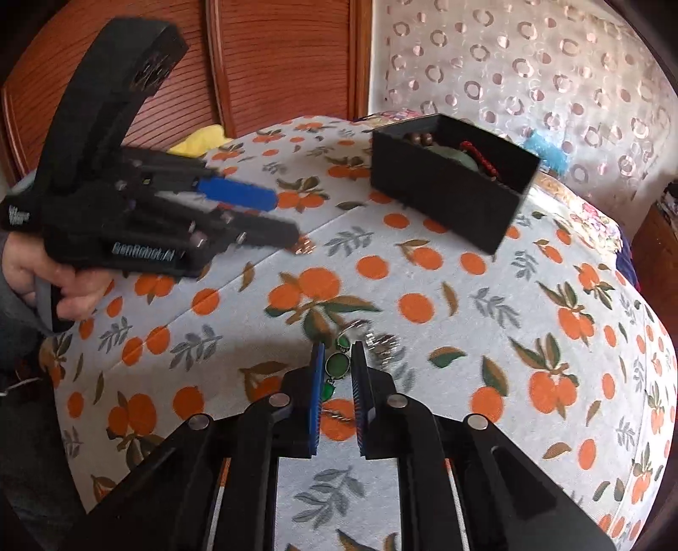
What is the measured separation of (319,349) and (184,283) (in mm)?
120

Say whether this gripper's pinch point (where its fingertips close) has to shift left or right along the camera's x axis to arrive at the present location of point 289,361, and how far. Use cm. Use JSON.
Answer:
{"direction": "left", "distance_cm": 2.6}

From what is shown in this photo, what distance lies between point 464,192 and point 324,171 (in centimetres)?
14.5

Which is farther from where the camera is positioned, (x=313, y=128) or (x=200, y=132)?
(x=200, y=132)

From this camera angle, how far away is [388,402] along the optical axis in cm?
7.1

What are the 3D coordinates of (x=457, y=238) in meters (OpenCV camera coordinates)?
(0.092, -0.036, 0.184)

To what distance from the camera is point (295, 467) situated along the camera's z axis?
9.8cm

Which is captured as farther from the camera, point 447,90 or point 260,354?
point 447,90

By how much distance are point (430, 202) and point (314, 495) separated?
8.06 inches

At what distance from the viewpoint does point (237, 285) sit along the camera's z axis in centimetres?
16.2

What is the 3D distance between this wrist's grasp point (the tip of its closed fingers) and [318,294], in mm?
43

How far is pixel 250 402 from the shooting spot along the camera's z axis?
11.7 cm

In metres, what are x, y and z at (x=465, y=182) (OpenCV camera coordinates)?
(0.087, -0.070, 0.152)

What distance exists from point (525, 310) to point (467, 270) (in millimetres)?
51

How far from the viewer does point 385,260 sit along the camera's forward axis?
0.172m

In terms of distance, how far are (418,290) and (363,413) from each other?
0.335ft

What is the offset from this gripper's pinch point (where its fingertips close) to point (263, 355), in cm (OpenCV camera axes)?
(-4.1, 0.1, 0.4)

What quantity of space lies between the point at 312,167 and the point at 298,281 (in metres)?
0.151

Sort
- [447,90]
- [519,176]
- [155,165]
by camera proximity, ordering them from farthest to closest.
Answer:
[447,90] > [519,176] > [155,165]

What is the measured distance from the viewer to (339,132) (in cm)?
32.2

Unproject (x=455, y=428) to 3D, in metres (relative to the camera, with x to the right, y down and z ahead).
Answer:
(0.035, 0.043, 0.064)

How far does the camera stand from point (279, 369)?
0.128m

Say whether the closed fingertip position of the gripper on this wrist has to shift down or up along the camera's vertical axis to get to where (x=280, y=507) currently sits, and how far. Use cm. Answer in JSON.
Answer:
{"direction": "down", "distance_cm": 6.5}

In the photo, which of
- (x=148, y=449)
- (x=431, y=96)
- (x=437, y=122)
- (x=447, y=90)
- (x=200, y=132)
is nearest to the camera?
(x=148, y=449)

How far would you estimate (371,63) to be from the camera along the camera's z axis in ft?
5.212

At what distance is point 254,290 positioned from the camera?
159mm

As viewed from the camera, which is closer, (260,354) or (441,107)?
(260,354)
